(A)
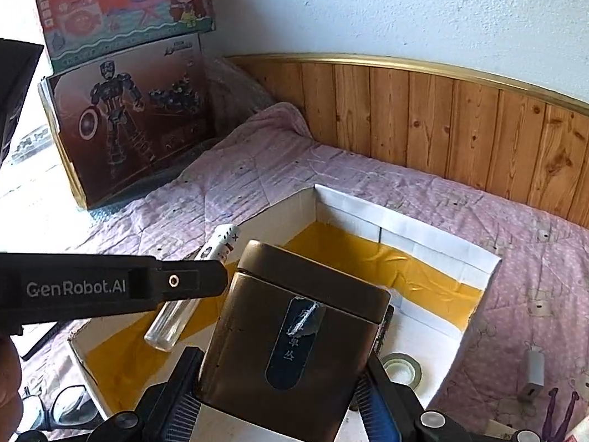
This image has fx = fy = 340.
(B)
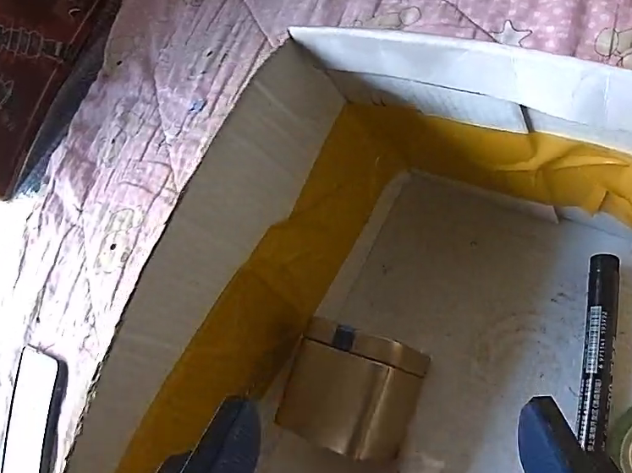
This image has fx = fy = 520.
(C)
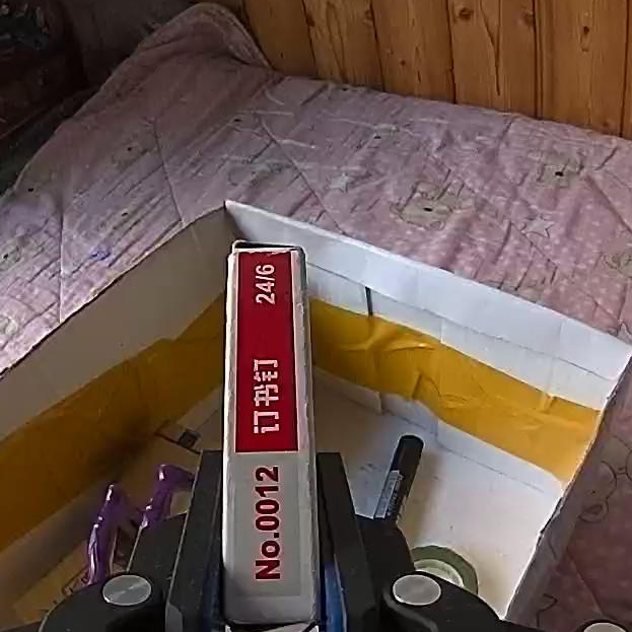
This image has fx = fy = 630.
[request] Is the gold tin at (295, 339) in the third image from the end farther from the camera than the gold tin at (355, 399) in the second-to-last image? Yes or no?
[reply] no
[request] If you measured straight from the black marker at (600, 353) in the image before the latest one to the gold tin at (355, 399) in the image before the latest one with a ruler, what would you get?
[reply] 10.2 centimetres
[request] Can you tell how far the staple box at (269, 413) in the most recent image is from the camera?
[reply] 10.3 centimetres
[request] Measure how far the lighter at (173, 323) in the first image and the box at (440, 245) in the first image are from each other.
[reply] 24.3 centimetres
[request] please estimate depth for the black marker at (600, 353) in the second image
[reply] 20.0 centimetres
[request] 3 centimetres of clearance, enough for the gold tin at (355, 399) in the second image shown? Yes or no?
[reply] no
